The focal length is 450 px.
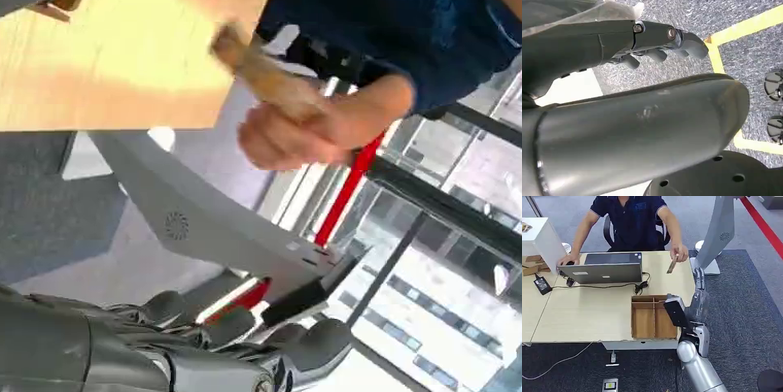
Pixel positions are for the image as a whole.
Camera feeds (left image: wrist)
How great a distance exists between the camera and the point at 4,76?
36.0 centimetres

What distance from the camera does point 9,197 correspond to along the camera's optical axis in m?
1.39

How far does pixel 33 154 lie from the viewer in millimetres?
1377

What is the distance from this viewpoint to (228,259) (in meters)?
1.12

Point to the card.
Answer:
[254, 68]

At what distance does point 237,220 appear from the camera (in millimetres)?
1151

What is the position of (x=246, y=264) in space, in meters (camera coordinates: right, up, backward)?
(-0.038, -0.170, -1.100)

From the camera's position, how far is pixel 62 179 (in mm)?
1564

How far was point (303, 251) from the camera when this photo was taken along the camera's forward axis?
1.10m

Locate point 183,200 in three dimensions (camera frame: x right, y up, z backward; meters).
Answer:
(-0.206, -0.013, -1.171)

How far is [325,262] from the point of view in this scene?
108.6 cm
